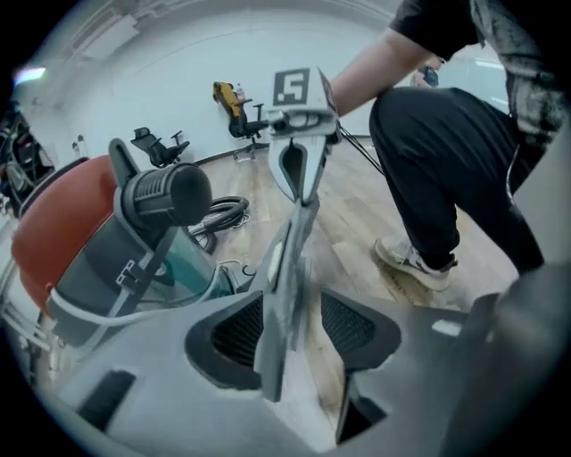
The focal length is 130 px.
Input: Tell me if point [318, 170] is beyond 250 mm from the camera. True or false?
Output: False
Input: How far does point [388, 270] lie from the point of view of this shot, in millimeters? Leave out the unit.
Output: 382
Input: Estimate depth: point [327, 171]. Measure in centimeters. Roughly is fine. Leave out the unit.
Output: 104
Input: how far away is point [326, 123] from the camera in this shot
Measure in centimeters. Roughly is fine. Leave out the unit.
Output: 15
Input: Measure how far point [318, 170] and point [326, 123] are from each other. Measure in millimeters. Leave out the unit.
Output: 65
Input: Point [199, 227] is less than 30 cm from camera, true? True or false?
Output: False
